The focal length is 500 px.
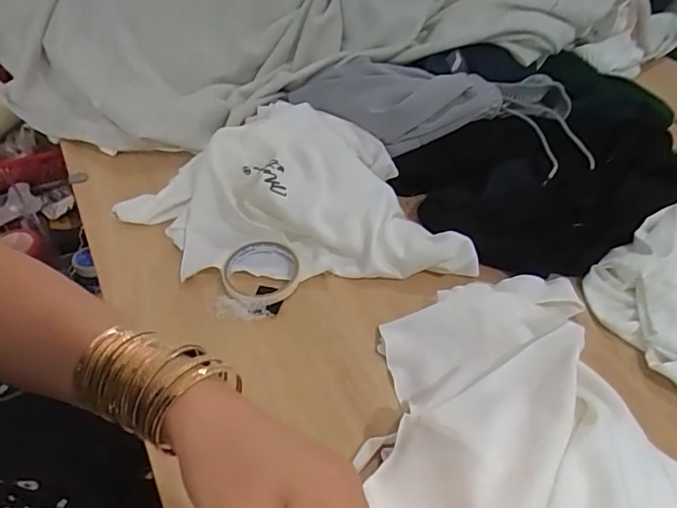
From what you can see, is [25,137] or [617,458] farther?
[25,137]

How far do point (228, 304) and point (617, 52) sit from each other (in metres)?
0.713

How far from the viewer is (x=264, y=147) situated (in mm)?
613

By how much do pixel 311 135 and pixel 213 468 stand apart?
1.674 feet

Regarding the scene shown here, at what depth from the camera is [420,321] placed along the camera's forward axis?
51.3 cm

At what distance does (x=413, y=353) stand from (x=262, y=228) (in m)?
0.241

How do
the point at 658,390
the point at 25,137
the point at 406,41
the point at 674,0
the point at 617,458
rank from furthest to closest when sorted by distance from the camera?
the point at 674,0
the point at 25,137
the point at 406,41
the point at 658,390
the point at 617,458

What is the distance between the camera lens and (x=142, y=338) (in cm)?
27.3

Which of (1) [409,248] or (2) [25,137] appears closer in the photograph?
(1) [409,248]

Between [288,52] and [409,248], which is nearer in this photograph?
[409,248]

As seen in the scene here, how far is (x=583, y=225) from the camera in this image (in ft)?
1.948

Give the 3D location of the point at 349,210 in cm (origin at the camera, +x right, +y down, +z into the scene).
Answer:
(1.3, -5.1, 58.2)

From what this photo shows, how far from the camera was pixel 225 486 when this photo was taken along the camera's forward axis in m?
0.204

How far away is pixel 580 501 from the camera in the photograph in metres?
0.349

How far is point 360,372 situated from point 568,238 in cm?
29.9

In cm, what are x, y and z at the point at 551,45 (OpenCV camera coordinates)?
(30.4, -29.8, 71.3)

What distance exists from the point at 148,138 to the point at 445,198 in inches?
16.44

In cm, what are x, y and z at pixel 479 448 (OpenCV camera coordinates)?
(10.4, 14.5, 37.1)

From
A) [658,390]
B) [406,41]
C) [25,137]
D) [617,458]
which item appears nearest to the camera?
[617,458]

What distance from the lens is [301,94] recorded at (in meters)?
0.727

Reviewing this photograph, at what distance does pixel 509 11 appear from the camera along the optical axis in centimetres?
69.3

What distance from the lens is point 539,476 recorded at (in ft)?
1.165

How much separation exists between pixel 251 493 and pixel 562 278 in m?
0.469
